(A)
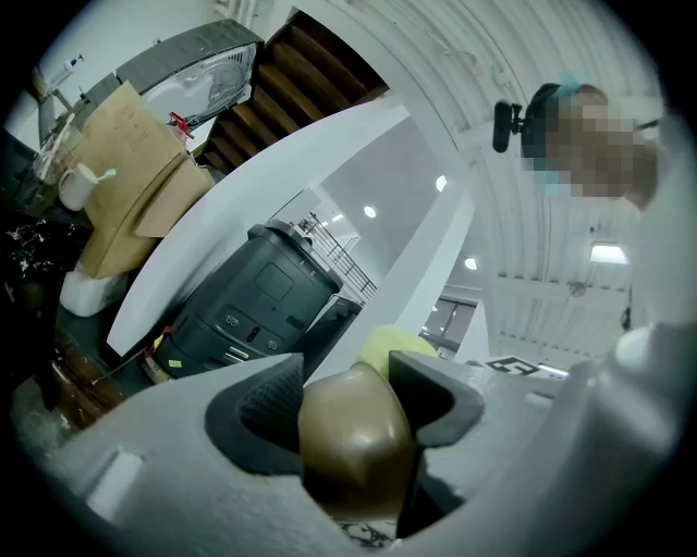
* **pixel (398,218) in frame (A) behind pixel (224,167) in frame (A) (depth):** 3.6 metres
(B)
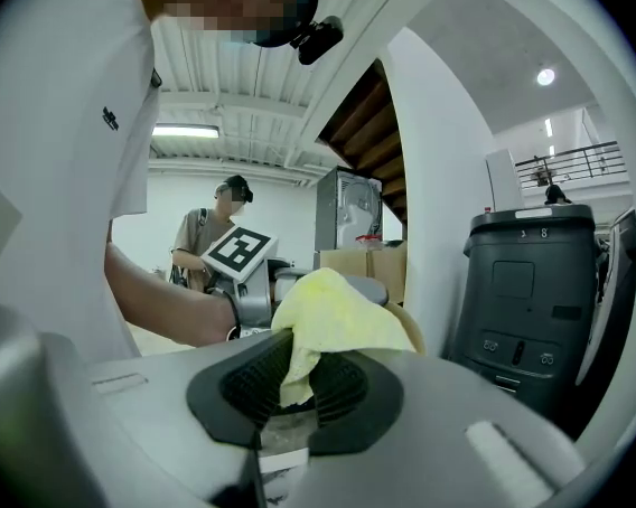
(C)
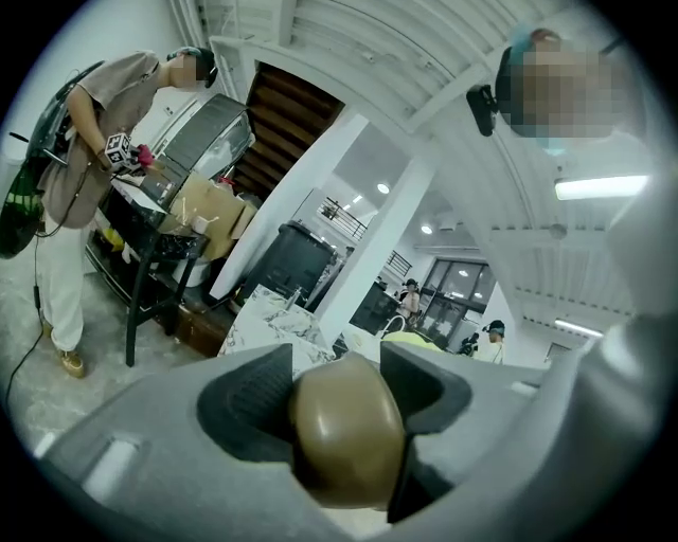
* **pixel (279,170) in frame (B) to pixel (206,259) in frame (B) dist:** 3.1 metres
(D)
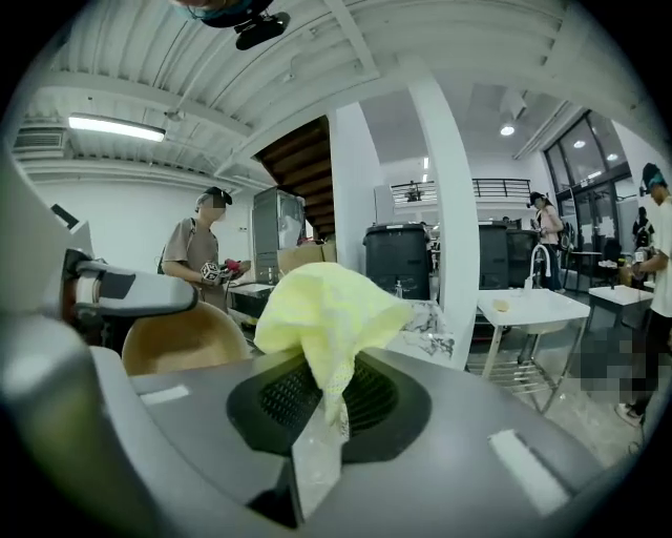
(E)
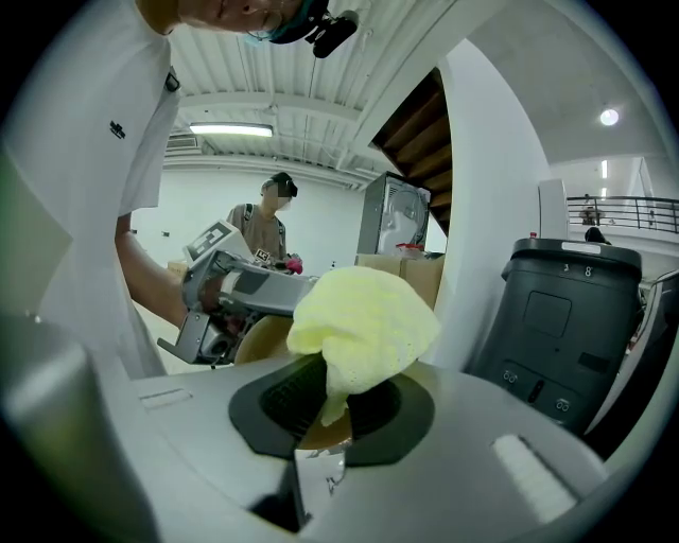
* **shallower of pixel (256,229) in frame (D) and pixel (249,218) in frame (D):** Pixel (256,229) in frame (D)
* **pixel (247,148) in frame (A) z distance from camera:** 1.4 metres
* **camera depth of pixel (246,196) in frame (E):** 2.8 metres
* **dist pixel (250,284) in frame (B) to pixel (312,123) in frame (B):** 2.2 metres
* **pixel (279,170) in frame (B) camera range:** 2.8 metres
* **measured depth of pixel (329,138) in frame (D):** 1.8 metres
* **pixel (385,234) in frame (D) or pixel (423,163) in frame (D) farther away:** Pixel (423,163) in frame (D)
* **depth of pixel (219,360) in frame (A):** 0.6 metres
